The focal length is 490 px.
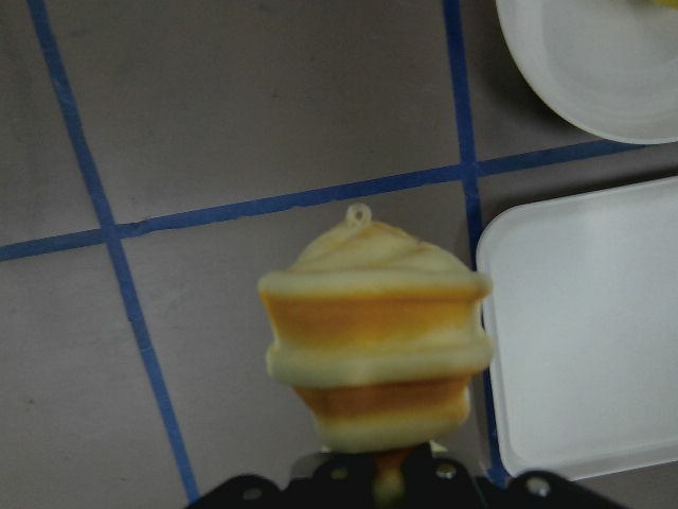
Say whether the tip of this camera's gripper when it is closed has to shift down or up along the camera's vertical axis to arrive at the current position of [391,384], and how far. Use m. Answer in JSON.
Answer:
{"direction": "up", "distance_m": 0.031}

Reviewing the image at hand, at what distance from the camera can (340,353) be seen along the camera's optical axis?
0.105 m

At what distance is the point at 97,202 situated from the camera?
12.43 inches

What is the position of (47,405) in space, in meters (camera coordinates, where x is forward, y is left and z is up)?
(0.355, 0.217, -0.113)

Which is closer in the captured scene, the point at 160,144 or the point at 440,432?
the point at 440,432

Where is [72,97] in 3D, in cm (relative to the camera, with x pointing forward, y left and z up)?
(29.8, 16.6, 9.4)

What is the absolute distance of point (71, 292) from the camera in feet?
1.089

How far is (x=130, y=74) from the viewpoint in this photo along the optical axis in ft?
0.969

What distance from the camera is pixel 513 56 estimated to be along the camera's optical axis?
0.278 metres

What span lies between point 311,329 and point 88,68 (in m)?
0.270

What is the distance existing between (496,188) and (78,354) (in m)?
0.311

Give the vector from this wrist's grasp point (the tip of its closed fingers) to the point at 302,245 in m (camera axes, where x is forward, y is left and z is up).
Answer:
(0.169, 0.040, 0.064)

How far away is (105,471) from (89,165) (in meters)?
0.232

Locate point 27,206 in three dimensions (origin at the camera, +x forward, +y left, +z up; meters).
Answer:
(0.315, 0.205, 0.029)

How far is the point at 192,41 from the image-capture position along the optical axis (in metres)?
0.292

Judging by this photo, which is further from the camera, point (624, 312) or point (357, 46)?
point (624, 312)

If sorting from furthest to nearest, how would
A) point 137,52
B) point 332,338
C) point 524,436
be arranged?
point 524,436 → point 137,52 → point 332,338

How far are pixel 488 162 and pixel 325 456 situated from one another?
243 millimetres

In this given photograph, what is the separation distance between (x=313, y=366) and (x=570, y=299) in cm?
29.2

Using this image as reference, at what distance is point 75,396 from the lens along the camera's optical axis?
354 millimetres

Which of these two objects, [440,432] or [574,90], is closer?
[440,432]

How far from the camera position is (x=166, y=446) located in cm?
36.9

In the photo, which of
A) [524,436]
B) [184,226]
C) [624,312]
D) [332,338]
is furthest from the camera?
[524,436]

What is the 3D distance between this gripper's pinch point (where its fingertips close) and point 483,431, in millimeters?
249

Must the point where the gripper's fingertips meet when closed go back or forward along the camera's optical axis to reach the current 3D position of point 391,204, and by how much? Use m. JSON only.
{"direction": "forward", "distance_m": 0.165}

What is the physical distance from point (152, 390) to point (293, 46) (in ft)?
0.843

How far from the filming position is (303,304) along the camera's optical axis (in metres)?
0.105
